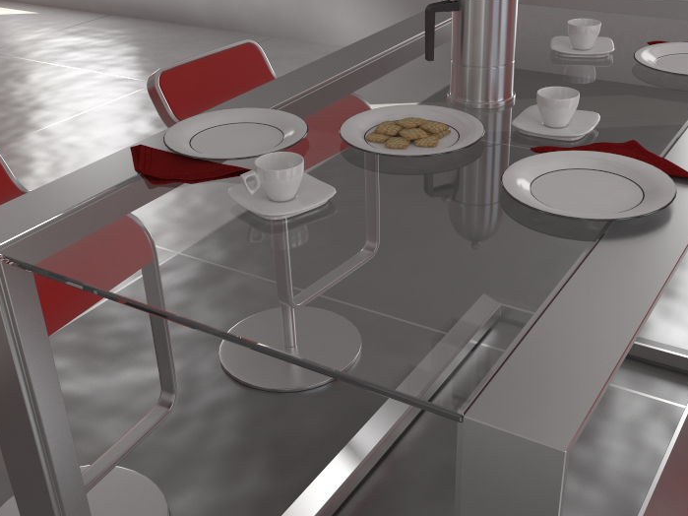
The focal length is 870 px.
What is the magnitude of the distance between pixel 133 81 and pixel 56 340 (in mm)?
2670

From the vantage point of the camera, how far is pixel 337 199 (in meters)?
1.12

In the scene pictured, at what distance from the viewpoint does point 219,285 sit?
941 mm

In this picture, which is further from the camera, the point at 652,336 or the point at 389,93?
the point at 652,336

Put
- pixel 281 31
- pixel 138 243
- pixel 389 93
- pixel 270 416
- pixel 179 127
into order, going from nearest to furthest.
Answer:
pixel 138 243
pixel 179 127
pixel 389 93
pixel 270 416
pixel 281 31

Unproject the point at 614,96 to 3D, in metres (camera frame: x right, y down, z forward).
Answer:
(0.45, -0.27, 1.44)

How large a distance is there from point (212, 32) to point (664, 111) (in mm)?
4937

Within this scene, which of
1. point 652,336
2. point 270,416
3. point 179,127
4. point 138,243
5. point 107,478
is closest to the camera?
point 138,243

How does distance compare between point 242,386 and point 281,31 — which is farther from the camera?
point 281,31

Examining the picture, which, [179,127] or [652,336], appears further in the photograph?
[652,336]

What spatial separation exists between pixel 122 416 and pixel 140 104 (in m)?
2.64

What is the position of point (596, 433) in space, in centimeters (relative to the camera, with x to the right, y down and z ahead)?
(64, 45, 220)

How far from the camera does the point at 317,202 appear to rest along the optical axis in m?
1.09

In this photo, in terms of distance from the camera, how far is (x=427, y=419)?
2281mm

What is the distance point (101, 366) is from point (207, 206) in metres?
1.57

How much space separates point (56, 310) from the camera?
152cm

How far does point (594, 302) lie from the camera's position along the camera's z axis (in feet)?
2.89

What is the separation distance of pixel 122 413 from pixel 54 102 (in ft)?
9.30

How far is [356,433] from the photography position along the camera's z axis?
2225 mm

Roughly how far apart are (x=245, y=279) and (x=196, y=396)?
1528 mm

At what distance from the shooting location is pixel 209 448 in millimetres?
2214

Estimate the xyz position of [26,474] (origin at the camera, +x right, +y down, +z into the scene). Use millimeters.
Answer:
(-446, 303, 1231)

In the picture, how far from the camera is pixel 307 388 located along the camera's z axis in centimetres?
241
